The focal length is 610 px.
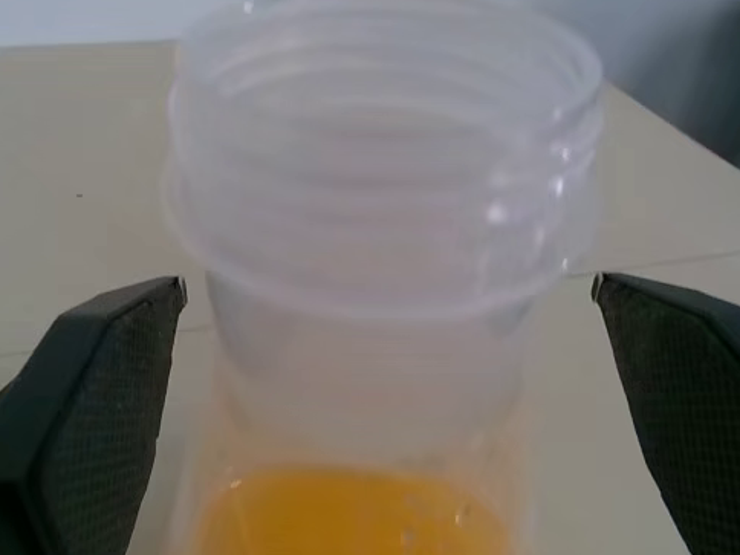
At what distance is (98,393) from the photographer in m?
0.064

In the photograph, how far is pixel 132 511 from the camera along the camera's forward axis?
76 millimetres

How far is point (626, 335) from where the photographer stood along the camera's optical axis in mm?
93

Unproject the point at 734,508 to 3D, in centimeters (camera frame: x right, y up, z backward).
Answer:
(4.0, -2.6, -6.8)

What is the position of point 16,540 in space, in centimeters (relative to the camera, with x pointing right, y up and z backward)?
(-3.3, -2.5, -5.5)

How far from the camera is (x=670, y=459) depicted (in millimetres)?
80

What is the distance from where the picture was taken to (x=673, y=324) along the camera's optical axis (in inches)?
3.14

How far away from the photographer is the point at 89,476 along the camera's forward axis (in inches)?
2.48

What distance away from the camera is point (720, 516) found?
0.070m

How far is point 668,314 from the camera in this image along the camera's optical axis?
8.1 cm

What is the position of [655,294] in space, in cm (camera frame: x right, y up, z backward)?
(4.0, -0.2, -8.6)

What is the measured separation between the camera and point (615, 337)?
0.098 m
